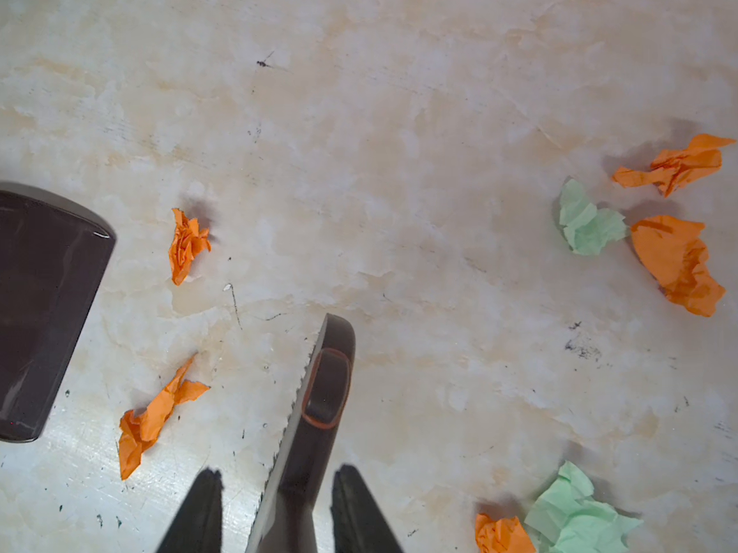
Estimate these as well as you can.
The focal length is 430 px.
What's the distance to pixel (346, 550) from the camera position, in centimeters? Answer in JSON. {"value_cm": 7.4}
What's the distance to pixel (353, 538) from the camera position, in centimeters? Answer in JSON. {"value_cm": 7.2}
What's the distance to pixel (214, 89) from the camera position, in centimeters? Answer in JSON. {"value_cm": 33.6}
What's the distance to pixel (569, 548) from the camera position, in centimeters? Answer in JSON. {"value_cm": 34.3}
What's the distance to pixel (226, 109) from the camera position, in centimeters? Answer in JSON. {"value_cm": 33.7}
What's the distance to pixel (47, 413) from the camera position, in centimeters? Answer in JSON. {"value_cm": 29.3}
